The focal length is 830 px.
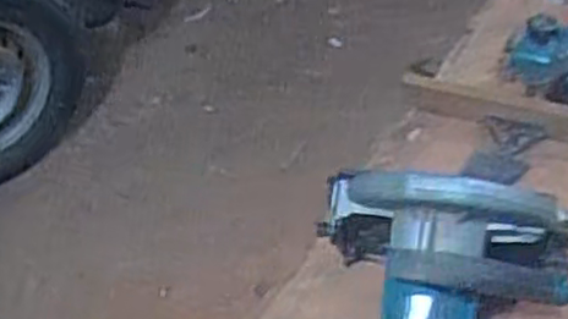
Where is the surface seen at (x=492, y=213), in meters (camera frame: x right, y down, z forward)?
(0.209, 0.054, 0.832)

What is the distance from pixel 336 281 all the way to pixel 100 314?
3.514 feet

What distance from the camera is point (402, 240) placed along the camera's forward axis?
847 millimetres

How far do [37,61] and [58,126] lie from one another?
0.743ft

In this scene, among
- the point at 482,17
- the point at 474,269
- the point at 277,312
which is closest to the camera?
the point at 474,269

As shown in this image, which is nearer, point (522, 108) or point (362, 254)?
point (362, 254)

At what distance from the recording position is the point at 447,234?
0.822 metres

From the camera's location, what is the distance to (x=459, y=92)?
45.85 inches

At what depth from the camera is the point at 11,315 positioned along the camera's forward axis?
1.984m

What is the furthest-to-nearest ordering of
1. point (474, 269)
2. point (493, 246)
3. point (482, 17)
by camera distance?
point (482, 17), point (493, 246), point (474, 269)

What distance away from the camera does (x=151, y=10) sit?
2.446m

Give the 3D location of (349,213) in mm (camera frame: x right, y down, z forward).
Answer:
(71, 59, 906)

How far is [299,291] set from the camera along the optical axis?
0.998m

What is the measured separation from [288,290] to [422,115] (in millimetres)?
341

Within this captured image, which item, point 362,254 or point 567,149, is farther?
point 567,149

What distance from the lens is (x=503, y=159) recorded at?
1.106m

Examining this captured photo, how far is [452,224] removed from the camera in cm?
82.1

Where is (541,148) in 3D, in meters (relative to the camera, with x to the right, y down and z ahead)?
(0.343, -0.014, 1.104)

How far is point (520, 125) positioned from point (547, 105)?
0.046 m

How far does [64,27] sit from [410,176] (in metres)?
1.681

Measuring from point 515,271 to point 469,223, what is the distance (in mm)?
65

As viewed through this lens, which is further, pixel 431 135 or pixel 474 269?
pixel 431 135

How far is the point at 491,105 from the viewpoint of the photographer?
3.709 feet
